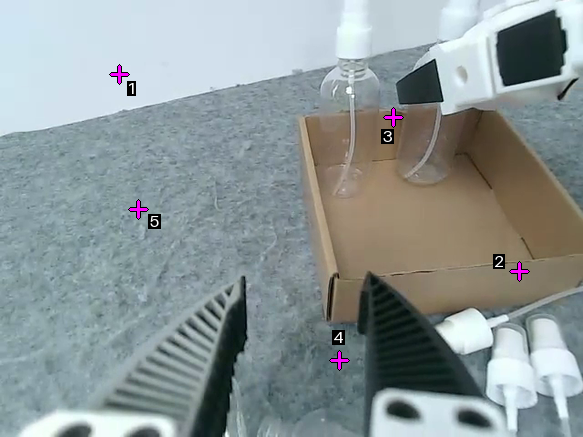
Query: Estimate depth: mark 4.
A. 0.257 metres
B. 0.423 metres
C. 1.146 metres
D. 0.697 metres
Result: A
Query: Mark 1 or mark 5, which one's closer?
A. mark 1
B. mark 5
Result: B
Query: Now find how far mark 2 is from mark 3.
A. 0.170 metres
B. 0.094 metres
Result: A
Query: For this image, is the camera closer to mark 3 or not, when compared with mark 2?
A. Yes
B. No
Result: B
